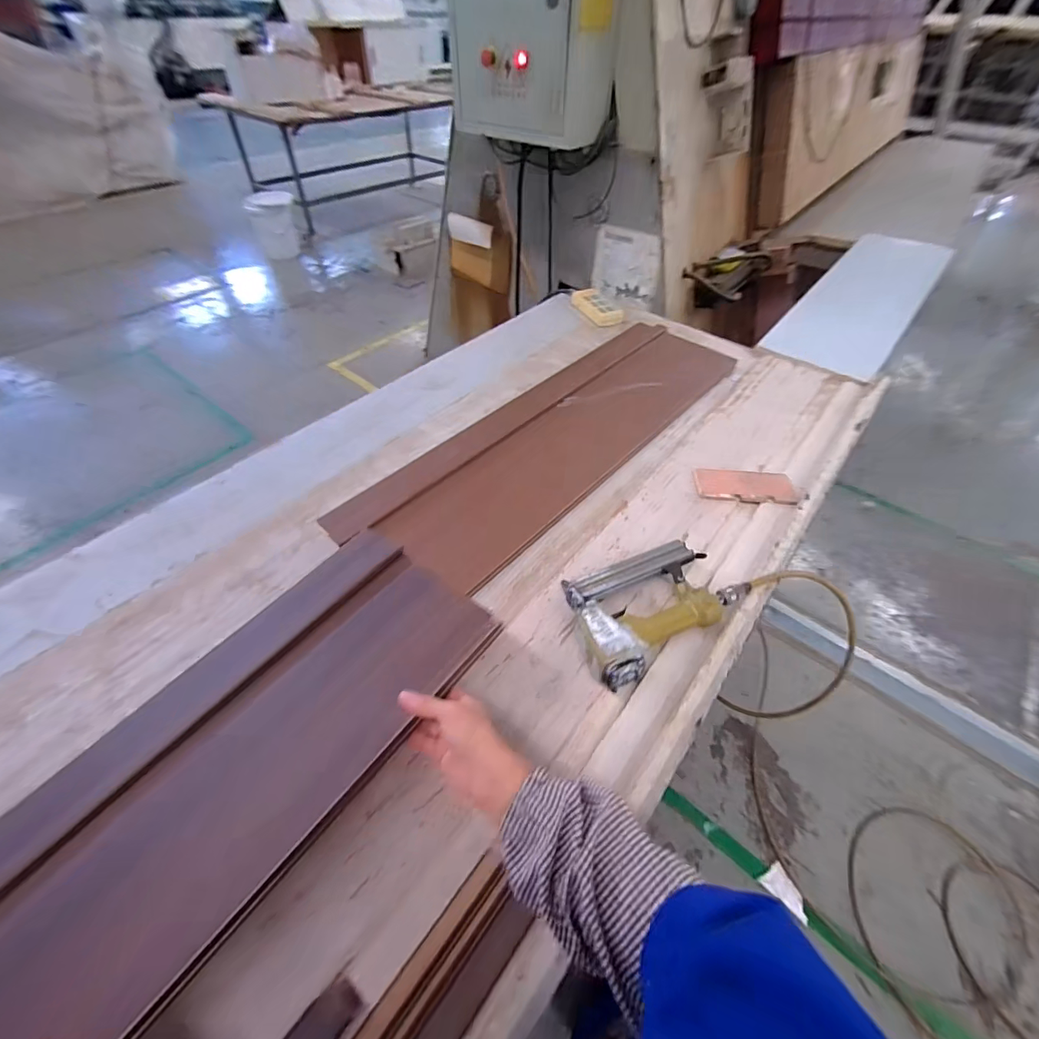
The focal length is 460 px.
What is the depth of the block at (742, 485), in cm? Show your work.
Opposite edges: (694, 483), (802, 491)
True size ≈ 20.0 cm
Apparent size = sqrt((802 - 694)^2 + (491 - 483)^2) = 108 px
Distance = focal length * true size / apparent size = 460 * 20.0 / 108 = 85.2 cm
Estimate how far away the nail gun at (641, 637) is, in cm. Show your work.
Opposite edges: (585, 649), (748, 585)
True size ≈ 24.9 cm
Apparent size = sqrt((748 - 585)^2 + (649 - 585)^2) = 175 px
Distance = focal length * true size / apparent size = 460 * 24.9 / 175 = 65.5 cm
